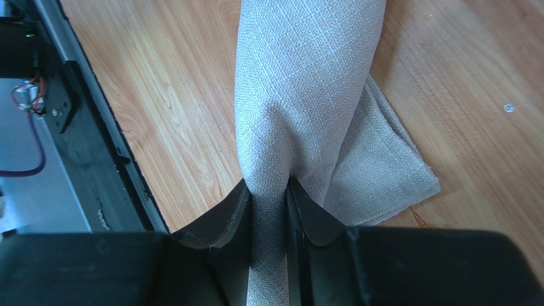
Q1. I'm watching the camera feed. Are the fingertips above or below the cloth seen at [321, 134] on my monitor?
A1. Below.

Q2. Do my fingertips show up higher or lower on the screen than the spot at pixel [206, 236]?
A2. Higher.

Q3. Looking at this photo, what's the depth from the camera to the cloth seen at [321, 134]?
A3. 11.7 cm.

